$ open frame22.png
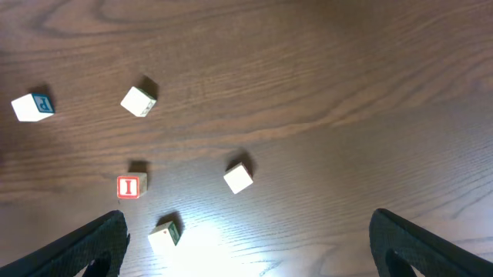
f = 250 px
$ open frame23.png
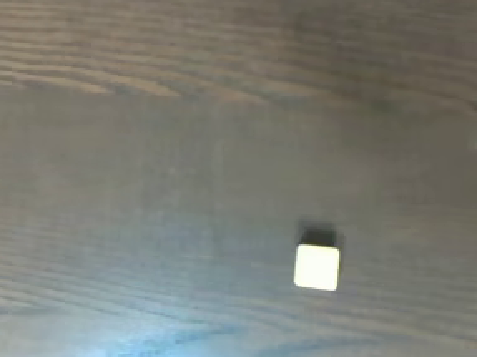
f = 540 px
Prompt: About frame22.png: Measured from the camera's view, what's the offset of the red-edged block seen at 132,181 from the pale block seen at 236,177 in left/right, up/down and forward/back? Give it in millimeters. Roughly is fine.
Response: 143 mm to the left, 7 mm down, 1 mm back

